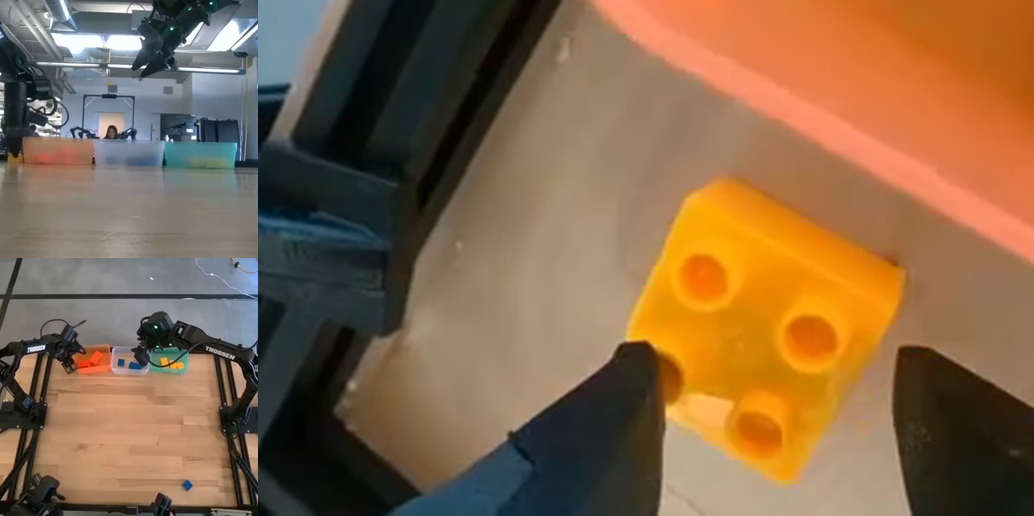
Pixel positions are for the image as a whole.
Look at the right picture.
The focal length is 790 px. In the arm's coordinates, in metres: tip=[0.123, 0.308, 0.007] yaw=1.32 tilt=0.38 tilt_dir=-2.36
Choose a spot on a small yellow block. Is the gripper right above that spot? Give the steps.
Small yellow block: pixel (765, 321)
Spot straight below the gripper: (782, 383)
Offset right in the image: about -0.002 m
Offset up in the image: about 0.010 m
Image right, in the arm's axes = (cos(yaw), sin(yaw)) = (cos(1.32), sin(1.32)) = (0.248, 0.969)
Image up, in the arm's axes = (-sin(yaw), cos(yaw)) = (-0.969, 0.248)
Move = offset right * image right + offset up * image up = -0.002 * (0.248, 0.969) + 0.010 * (-0.969, 0.248) = (-0.010, 0.001) m
Target = tip + move = (0.123, 0.308) + (-0.010, 0.001) = (0.113, 0.309) m
Distance to move = sqrt((-0.010)^2 + 0.001^2) = 0.010 m
Lined up (within 0.02 m)? 0.010 < 0.02, so yes
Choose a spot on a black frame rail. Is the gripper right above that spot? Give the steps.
Black frame rail: pixel (443, 16)
Spot straight below the gripper: (782, 383)
Offset right in the image: about -0.050 m
Offset up in the image: about 0.051 m
Image right, in the arm's axes = (cos(yaw), sin(yaw)) = (cos(1.32), sin(1.32)) = (0.248, 0.969)
Image up, in the arm's axes = (-sin(yaw), cos(yaw)) = (-0.969, 0.248)
Move = offset right * image right + offset up * image up = -0.050 * (0.248, 0.969) + 0.051 * (-0.969, 0.248) = (-0.062, -0.036) m
Target = tip + move = (0.123, 0.308) + (-0.062, -0.036) = (0.061, 0.272) m
Distance to move = sqrt((-0.062)^2 + (-0.036)^2) = 0.072 m
Lined up (within 0.02 m)? 0.072 >= 0.02, so no
